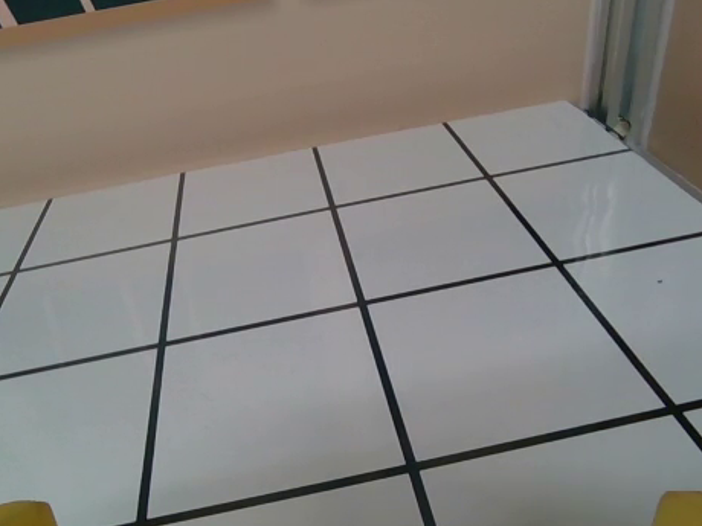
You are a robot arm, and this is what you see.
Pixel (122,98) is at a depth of 17.6 inches.
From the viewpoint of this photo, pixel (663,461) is 8.1 inches away.
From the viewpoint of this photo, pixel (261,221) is 14.8 inches away.
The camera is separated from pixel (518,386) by 9.5 inches.
